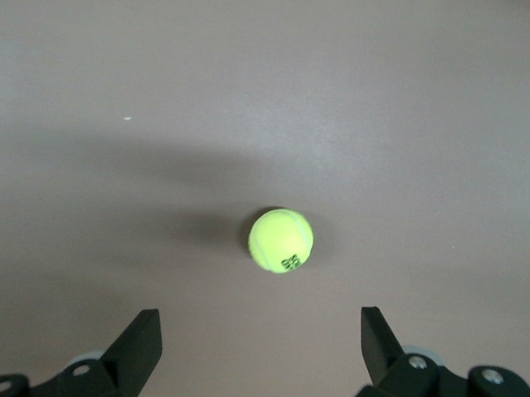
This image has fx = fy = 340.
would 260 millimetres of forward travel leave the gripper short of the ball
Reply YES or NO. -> NO
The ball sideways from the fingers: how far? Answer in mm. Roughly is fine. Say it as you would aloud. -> Right: eleven millimetres
